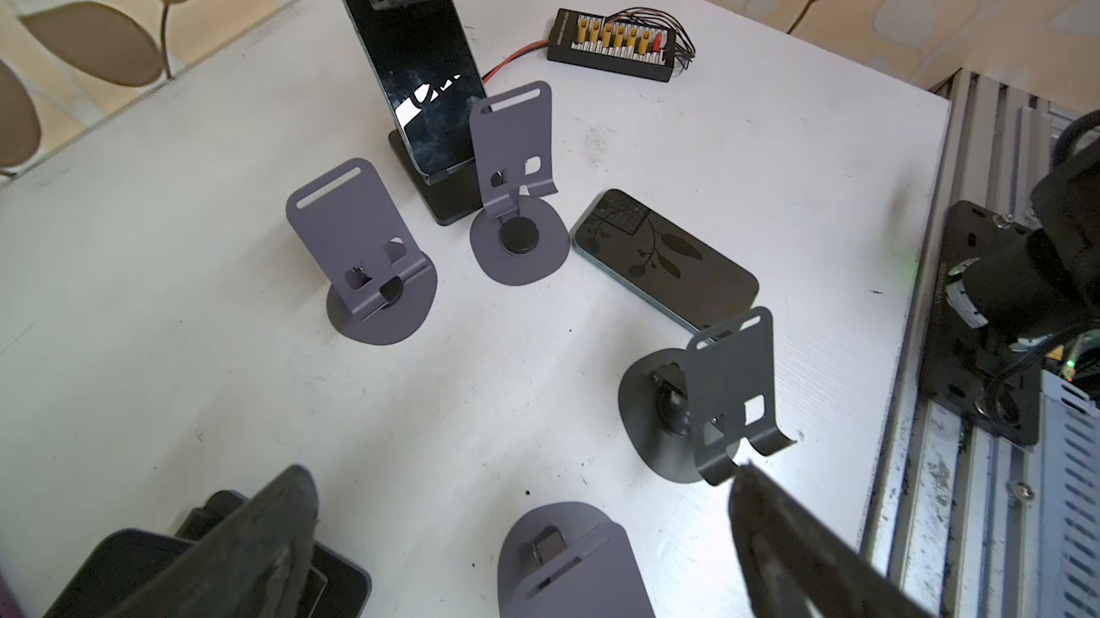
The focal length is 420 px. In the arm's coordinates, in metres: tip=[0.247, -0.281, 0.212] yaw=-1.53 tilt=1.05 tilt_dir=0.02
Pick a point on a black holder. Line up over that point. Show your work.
Black holder: at (705, 375)
Going straight down, the gripper lands at: (512, 520)
Error right in the picture ~ 0.100 m
Error up in the picture ~ 0.058 m
Picture right, in the arm's axes = (cos(yaw), sin(yaw)) = (cos(-1.53), sin(-1.53)) = (0.041, -0.999)
Picture up, in the arm's axes = (-sin(yaw), cos(yaw)) = (0.999, 0.041)
Move = error right * picture right + error up * picture up = 0.100 * (0.041, -0.999) + 0.058 * (0.999, 0.041) = (0.062, -0.098) m
Target = tip + move = (0.247, -0.281) + (0.062, -0.098) = (0.309, -0.379) m
Distance to move = sqrt(0.062**2 + (-0.098)**2) = 0.116 m
Lined up before the move (within 0.02 m)? 0.116 >= 0.02, so no
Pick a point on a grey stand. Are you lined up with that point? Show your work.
Grey stand: at (349, 226)
Going straight down, the gripper lands at: (512, 520)
Error right in the picture ~ -0.104 m
Error up in the picture ~ 0.143 m
Picture right, in the arm's axes = (cos(yaw), sin(yaw)) = (cos(-1.53), sin(-1.53)) = (0.041, -0.999)
Picture up, in the arm's axes = (-sin(yaw), cos(yaw)) = (0.999, 0.041)
Move = error right * picture right + error up * picture up = -0.104 * (0.041, -0.999) + 0.143 * (0.999, 0.041) = (0.139, 0.110) m
Target = tip + move = (0.247, -0.281) + (0.139, 0.110) = (0.386, -0.171) m
Distance to move = sqrt(0.139**2 + 0.110**2) = 0.177 m
Lined up (within 0.02 m)? 0.177 >= 0.02, so no
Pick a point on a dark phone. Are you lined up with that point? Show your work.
Dark phone: at (415, 42)
Going straight down, the gripper lands at: (512, 520)
Error right in the picture ~ -0.072 m
Error up in the picture ~ 0.263 m
Picture right, in the arm's axes = (cos(yaw), sin(yaw)) = (cos(-1.53), sin(-1.53)) = (0.041, -0.999)
Picture up, in the arm's axes = (-sin(yaw), cos(yaw)) = (0.999, 0.041)
Move = error right * picture right + error up * picture up = -0.072 * (0.041, -0.999) + 0.263 * (0.999, 0.041) = (0.260, 0.083) m
Target = tip + move = (0.247, -0.281) + (0.260, 0.083) = (0.507, -0.198) m
Distance to move = sqrt(0.260**2 + 0.083**2) = 0.273 m
Lined up (within 0.02 m)? 0.273 >= 0.02, so no
